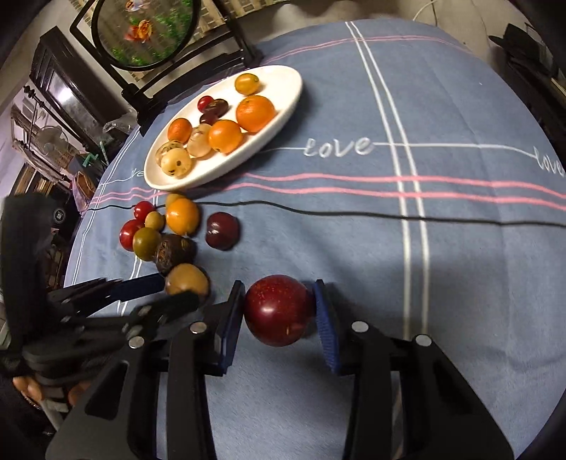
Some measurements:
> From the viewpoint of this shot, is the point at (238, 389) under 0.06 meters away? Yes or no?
no
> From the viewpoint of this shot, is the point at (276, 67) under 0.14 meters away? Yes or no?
no
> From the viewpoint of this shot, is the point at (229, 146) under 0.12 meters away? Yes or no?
no
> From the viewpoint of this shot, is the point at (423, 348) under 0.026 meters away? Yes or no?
no
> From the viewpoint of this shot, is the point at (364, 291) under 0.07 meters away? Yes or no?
no
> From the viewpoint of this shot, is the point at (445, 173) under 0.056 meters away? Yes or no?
no
